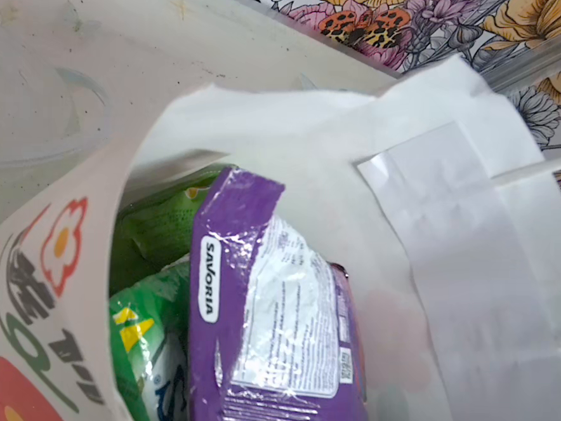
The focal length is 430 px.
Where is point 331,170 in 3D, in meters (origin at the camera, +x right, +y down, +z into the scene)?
(0.020, -0.017, 0.213)

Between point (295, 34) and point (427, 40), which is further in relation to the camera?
point (427, 40)

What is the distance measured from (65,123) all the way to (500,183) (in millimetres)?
312

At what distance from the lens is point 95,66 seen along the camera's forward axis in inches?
15.30

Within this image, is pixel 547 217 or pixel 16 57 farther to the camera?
pixel 16 57

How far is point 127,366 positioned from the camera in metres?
0.119

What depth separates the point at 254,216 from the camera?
144mm

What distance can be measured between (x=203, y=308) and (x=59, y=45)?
34.7 centimetres

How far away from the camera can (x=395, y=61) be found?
2.810 feet

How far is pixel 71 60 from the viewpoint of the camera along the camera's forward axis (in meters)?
0.370

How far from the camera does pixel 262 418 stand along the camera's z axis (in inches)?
5.57

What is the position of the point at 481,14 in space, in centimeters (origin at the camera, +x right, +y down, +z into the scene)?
(28.8, -28.2, 79.2)

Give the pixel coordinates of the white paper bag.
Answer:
(480, 261)

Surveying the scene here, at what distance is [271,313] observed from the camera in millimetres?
150

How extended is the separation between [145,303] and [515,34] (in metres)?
0.880

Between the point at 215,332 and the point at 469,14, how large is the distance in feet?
2.572

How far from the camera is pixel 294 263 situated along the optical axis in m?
0.161

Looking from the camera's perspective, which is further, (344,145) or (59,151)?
(59,151)
